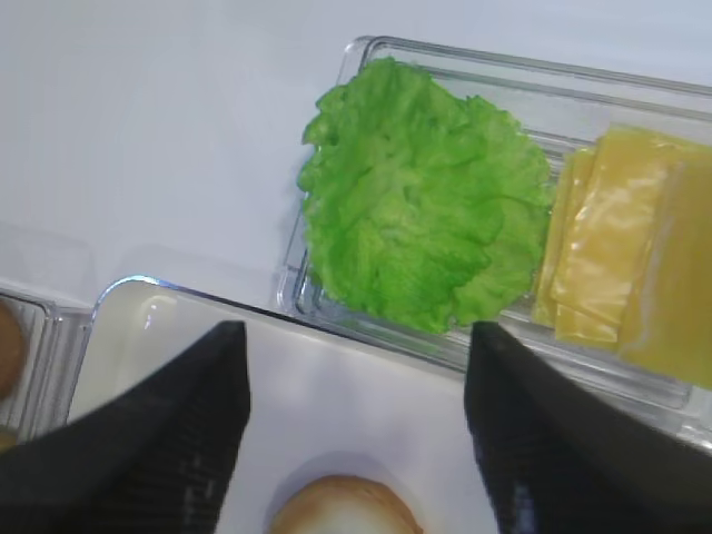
Q: what is distance of the ruffled green lettuce seen at (417, 239) to the camera
Measure in cm.
A: Approx. 25.3 centimetres
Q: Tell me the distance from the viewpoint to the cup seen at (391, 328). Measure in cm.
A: No cup in view
